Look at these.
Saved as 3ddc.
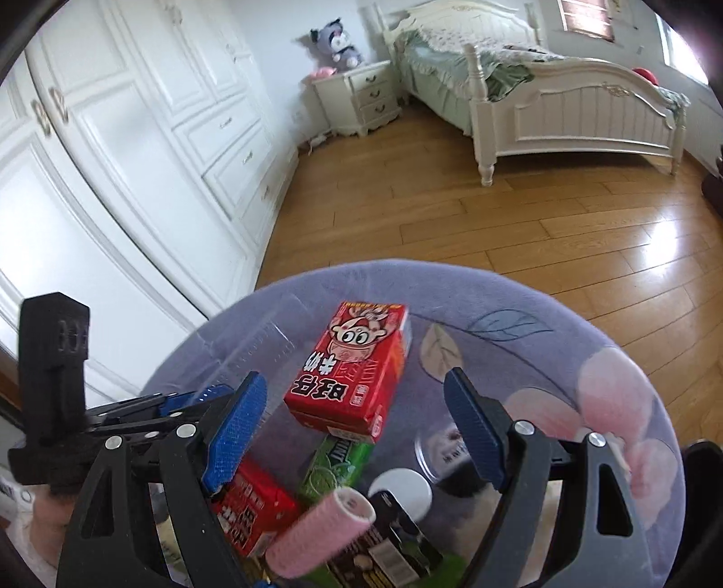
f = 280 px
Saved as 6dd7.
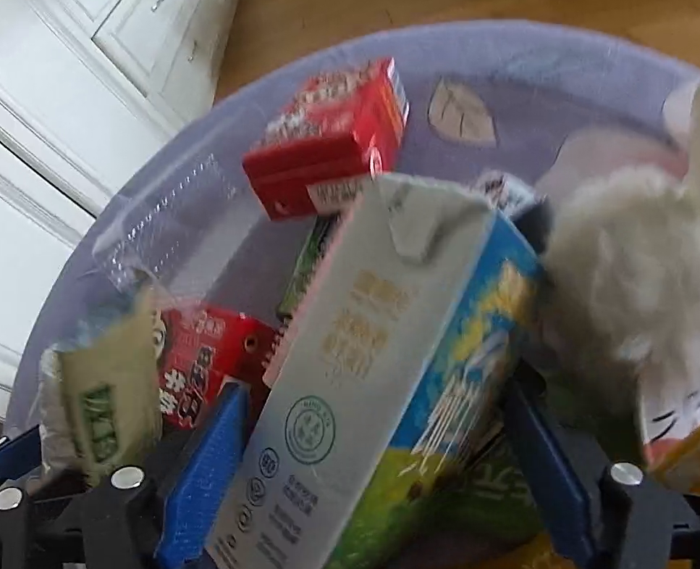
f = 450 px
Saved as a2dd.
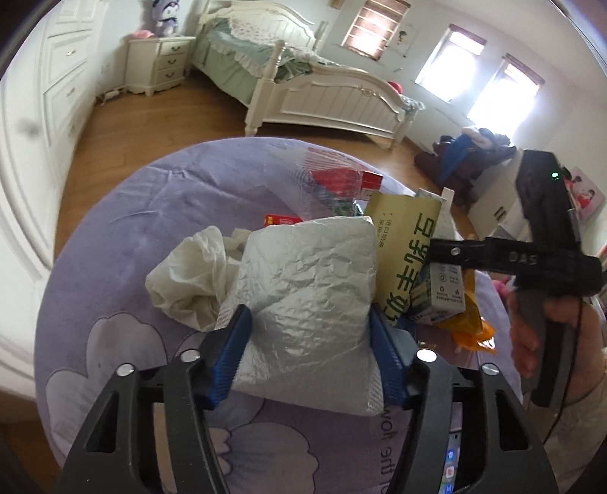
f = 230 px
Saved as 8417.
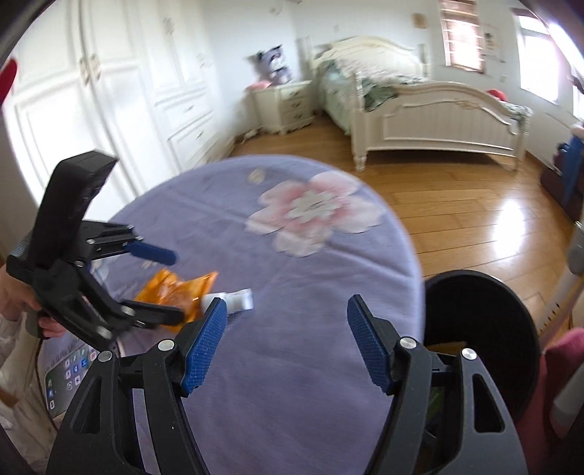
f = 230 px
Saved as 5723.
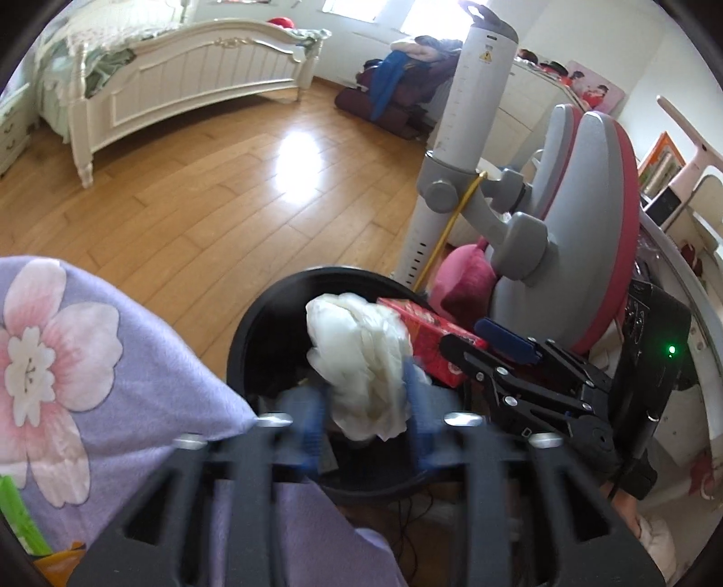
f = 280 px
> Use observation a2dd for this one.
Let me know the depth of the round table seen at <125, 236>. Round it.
Around 14 centimeters.
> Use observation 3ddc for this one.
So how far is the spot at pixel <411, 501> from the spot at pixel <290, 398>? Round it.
Roughly 9 centimeters.
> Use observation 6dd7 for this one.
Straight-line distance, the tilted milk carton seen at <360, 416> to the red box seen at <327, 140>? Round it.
It's about 10 centimeters.
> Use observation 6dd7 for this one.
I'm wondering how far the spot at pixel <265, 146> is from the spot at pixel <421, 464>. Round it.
About 13 centimeters apart.
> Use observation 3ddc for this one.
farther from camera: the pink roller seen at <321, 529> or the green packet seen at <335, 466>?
The green packet, I'd say.
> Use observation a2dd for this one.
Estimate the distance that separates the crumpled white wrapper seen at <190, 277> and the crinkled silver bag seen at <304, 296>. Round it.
Roughly 7 centimeters.
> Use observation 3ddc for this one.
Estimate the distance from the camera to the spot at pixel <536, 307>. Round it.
The spot at pixel <536, 307> sits about 17 centimeters away.
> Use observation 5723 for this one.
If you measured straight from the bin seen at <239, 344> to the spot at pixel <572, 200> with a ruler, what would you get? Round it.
My estimate is 42 centimeters.
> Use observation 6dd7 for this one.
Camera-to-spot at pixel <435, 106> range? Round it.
It's 21 centimeters away.
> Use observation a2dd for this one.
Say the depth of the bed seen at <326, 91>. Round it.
It's about 137 centimeters away.
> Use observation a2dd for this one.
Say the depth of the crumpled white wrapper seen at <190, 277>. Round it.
That's 12 centimeters.
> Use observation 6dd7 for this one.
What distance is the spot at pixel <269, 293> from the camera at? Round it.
About 20 centimeters from the camera.
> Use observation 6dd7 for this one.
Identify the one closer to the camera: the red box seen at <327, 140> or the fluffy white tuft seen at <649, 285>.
The fluffy white tuft.
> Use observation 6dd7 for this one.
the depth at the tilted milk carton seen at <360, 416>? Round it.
It's roughly 9 centimeters from the lens.
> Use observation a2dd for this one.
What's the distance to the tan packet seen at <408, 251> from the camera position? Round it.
The camera is 13 centimeters from the tan packet seen at <408, 251>.
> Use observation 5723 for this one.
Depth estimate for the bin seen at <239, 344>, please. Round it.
24 centimeters or so.
